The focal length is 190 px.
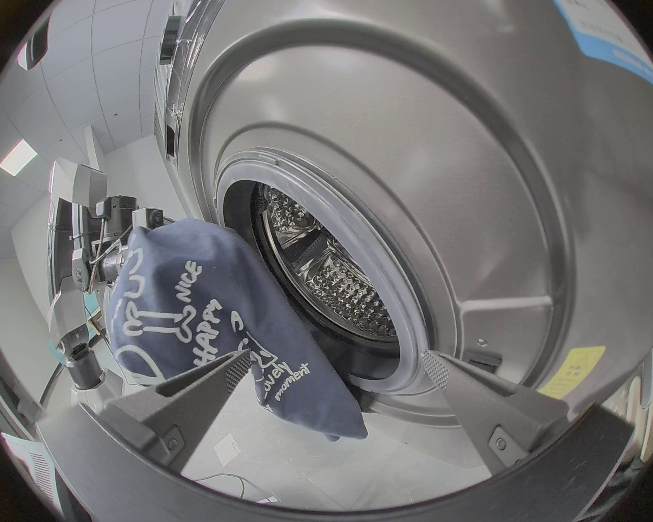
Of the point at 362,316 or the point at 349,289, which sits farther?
the point at 349,289

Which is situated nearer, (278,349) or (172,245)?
(172,245)

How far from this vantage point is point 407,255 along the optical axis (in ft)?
0.25

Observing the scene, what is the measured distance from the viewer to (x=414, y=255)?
0.07m

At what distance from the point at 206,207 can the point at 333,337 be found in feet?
1.06

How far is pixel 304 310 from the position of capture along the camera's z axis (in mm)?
373

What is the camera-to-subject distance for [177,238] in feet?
0.44

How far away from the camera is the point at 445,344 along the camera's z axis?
87 millimetres

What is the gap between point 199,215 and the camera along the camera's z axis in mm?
322

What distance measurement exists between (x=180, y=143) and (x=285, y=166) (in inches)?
8.82

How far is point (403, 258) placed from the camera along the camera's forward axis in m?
0.08

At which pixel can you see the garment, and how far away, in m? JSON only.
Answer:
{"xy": [218, 321], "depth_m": 0.138}

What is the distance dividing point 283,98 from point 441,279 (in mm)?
110

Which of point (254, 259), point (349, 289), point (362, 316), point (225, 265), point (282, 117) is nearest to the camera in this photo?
point (282, 117)

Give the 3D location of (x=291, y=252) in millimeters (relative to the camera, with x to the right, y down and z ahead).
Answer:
(-81, -20, 432)

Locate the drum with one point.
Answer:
(326,278)

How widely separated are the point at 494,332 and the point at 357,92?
0.11 m

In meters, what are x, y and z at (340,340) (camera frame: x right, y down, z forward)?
(0.026, 0.148, 0.333)

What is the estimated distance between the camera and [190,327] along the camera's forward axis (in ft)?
0.40
